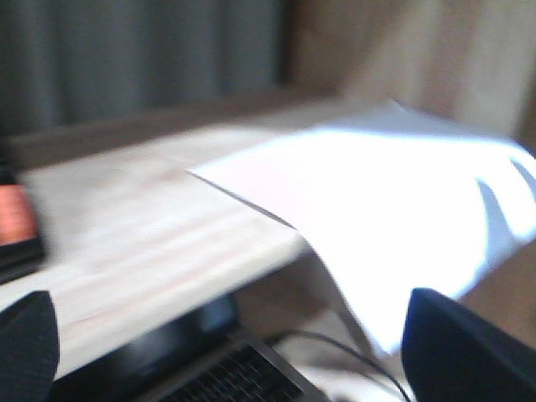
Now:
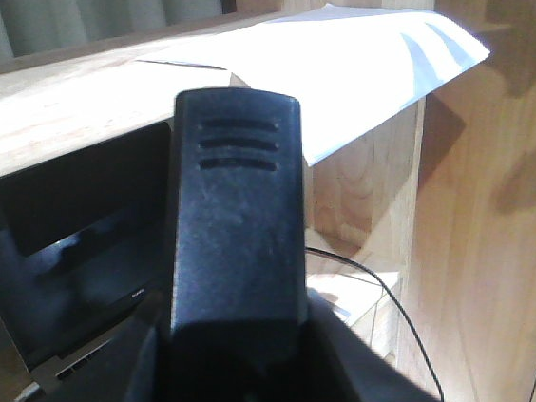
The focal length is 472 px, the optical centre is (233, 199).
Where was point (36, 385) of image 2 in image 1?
out of view
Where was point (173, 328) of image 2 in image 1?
moved
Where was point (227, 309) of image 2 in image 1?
moved
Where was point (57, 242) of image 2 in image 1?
hidden
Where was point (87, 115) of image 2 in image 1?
[141, 301]
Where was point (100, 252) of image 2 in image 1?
hidden
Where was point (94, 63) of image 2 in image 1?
[144, 166]
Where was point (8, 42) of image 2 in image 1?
[51, 96]
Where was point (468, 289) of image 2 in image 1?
hidden
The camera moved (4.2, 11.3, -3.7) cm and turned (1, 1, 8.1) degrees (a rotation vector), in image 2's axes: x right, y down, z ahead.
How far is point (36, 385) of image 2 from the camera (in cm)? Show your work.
Match in image 1: out of view, so can't triangulate
Estimated depth ~ 52.3 cm
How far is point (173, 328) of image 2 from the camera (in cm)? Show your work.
Match in image 1: it moved, so can't triangulate
Estimated depth ~ 8.9 cm
